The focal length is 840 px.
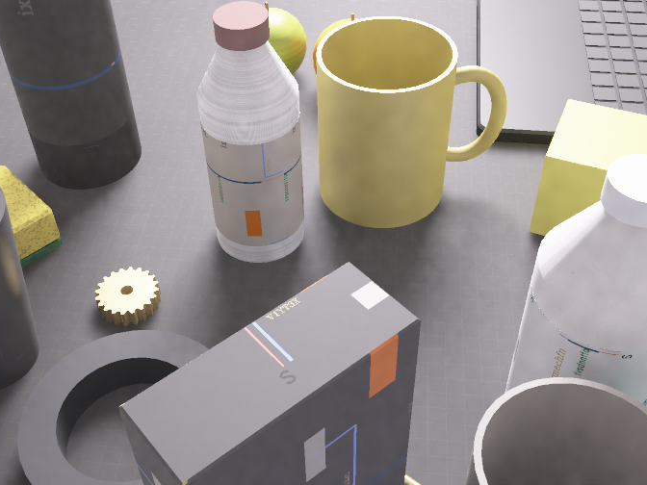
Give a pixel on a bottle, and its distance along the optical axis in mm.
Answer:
(251,139), 471 mm

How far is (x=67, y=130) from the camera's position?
559 millimetres

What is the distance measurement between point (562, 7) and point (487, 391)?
41.0 cm

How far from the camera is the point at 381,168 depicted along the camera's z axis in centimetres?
52.7

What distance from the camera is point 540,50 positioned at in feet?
2.265

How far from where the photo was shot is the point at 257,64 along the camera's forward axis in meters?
0.455

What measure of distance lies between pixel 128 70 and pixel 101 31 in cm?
17.6

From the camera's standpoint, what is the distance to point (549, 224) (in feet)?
1.794

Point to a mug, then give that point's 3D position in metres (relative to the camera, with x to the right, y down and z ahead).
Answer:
[392,128], at (0.041, -0.068, 0.504)

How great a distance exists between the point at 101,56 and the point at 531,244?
305mm

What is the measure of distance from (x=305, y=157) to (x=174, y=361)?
217 millimetres

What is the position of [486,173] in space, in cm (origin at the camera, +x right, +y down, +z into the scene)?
(11.6, -4.9, 60.1)

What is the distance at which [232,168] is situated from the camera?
48.8 centimetres

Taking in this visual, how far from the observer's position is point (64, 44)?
51.5cm

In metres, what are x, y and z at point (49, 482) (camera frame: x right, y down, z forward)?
(-0.134, 0.118, 0.404)

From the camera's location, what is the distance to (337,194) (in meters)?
0.559
